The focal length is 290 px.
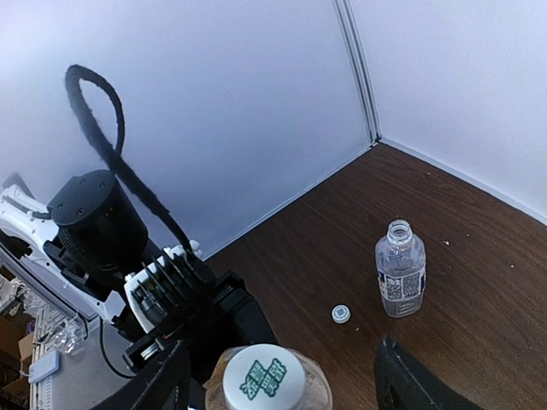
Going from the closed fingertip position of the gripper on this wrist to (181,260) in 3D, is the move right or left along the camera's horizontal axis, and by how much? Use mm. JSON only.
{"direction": "left", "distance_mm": 47}

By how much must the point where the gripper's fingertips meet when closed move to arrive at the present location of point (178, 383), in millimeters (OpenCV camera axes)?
(-34, 4, -14)

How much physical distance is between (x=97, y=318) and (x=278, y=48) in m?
0.827

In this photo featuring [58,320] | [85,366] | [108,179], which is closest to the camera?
[108,179]

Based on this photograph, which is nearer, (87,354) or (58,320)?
(87,354)

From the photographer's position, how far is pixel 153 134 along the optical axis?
1.798ft

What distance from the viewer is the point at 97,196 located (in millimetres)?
168

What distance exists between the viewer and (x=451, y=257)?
45.9cm

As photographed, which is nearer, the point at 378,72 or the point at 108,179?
the point at 108,179

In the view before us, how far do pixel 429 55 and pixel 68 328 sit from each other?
3.678 feet

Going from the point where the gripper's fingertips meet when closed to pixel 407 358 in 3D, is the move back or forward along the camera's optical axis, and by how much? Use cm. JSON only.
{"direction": "back", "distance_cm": 1.8}

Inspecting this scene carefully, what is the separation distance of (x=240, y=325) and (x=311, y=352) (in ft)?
1.069

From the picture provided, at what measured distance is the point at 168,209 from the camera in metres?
0.634

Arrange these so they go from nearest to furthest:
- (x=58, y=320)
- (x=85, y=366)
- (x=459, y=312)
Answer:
1. (x=459, y=312)
2. (x=85, y=366)
3. (x=58, y=320)

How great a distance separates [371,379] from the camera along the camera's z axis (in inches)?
14.39

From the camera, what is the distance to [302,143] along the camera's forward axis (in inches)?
29.14

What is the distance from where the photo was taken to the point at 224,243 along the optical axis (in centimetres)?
74.5

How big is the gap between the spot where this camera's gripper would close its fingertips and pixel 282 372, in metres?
0.006

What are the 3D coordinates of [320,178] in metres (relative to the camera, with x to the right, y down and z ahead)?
(0.119, -0.068, 0.806)

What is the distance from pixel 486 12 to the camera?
0.329 metres

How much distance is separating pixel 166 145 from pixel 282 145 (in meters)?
0.284

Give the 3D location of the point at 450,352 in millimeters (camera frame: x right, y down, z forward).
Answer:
(263, 226, 345)

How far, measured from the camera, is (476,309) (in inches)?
14.64

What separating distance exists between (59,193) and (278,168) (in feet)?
1.920

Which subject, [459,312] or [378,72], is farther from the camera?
[378,72]

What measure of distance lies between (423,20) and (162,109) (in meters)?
0.567

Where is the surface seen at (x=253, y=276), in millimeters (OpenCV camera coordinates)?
(-51, 154, 600)
